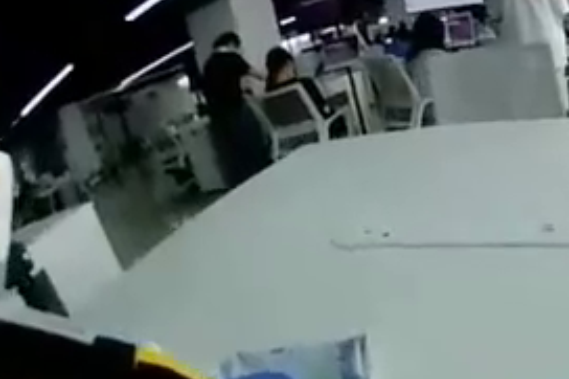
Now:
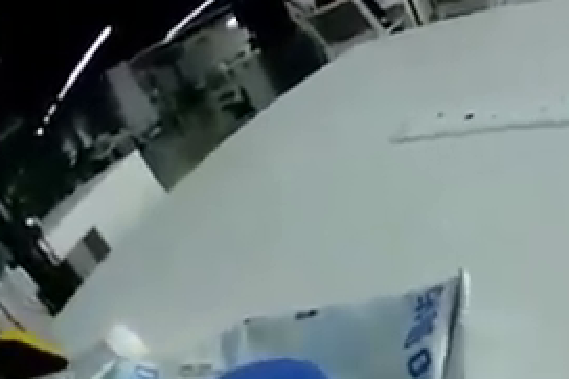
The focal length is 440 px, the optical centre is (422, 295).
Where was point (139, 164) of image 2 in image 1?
[89, 215]
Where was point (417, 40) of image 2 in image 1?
[353, 151]
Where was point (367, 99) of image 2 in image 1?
[314, 205]
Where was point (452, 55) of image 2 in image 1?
[382, 175]
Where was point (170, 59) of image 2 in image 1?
[119, 109]
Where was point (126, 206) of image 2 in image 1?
[73, 253]
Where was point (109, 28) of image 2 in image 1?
[71, 66]
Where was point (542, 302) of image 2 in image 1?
[414, 349]
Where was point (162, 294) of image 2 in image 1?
[161, 334]
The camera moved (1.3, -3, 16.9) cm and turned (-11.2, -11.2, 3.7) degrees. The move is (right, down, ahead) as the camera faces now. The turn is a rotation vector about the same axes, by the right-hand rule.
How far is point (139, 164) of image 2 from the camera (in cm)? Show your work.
In image 1: (89, 215)
Lens distortion: too large to triangulate
Depth ≈ 162.1 cm
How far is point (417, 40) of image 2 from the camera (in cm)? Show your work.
In image 1: (353, 151)
Lens distortion: too large to triangulate
Depth ≈ 70.9 cm
